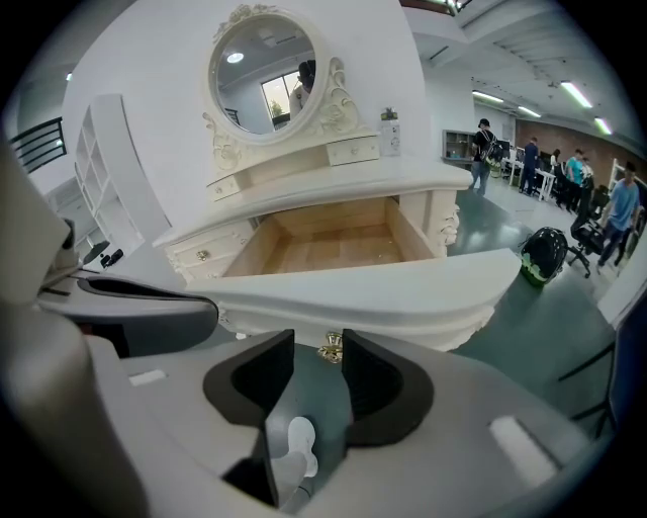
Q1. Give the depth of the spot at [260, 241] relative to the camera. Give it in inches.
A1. Somewhere near 13.2 in.

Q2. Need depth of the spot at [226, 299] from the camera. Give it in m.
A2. It's roughly 0.151 m from the lens.

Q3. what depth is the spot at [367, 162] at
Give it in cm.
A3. About 43.4 cm.

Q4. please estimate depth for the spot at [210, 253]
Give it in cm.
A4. The depth is 40.5 cm.

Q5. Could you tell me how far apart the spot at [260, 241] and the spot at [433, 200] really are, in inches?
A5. Looks like 15.2 in.

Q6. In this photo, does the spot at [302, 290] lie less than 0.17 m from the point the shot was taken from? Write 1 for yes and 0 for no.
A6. 1

